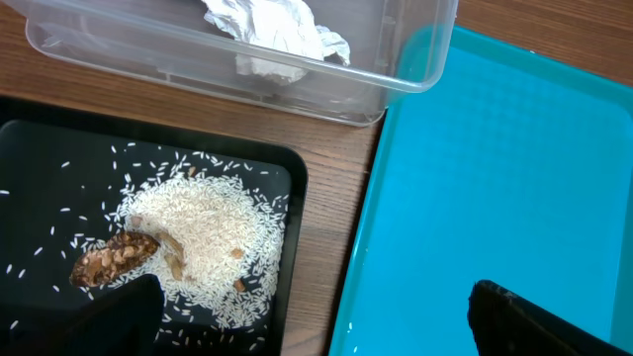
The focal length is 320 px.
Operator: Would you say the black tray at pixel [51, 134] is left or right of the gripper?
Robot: left
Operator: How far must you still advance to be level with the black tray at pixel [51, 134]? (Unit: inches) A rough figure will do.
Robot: roughly 7 inches
